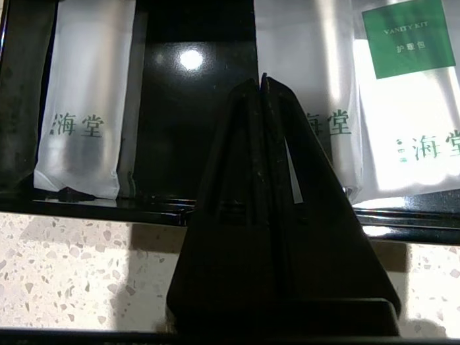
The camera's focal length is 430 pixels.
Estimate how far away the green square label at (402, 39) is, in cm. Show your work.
True size ~ 2.8 cm
Edge pixels: (369, 46), (446, 30)
Size in pixels = sqrt((446 - 369)**2 + (46 - 30)**2) = 79 px
Distance = focal length * true size / size in pixels = 430 * 2.8 / 79 = 15.2 cm
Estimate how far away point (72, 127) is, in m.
0.174
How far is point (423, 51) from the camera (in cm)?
15.9
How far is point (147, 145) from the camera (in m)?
0.190
